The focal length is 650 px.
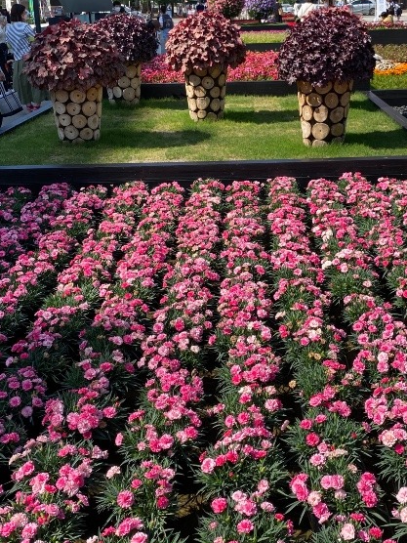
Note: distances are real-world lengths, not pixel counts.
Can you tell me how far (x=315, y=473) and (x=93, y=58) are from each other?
5.96 m

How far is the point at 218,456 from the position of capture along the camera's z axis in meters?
2.75

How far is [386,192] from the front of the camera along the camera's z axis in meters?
5.93

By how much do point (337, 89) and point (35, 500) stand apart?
18.0ft

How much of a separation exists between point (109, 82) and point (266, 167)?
2557 mm

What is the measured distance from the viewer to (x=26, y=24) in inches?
416

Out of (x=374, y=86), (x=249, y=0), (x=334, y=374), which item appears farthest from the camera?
(x=249, y=0)

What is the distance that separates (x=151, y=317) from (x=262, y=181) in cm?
266

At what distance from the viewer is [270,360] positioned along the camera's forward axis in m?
3.43

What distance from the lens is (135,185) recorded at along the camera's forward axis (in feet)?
20.4

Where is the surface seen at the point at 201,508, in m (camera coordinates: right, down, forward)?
(0.00, 1.00, 2.88)

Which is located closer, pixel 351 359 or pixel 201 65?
pixel 351 359

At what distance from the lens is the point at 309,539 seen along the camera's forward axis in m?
2.66

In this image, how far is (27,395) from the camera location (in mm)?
3360

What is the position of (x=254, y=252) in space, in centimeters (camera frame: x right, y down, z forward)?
(37, -14, 472)

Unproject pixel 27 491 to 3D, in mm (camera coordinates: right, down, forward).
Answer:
(-701, 878, 2765)

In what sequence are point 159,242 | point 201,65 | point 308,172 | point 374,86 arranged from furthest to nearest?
point 374,86 > point 201,65 > point 308,172 > point 159,242

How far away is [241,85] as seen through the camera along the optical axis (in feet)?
38.7

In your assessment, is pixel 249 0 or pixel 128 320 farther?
pixel 249 0

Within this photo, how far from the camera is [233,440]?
2866 mm

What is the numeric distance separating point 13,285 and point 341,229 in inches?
94.6

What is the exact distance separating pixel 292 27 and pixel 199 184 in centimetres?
272

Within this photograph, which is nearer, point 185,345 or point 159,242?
point 185,345
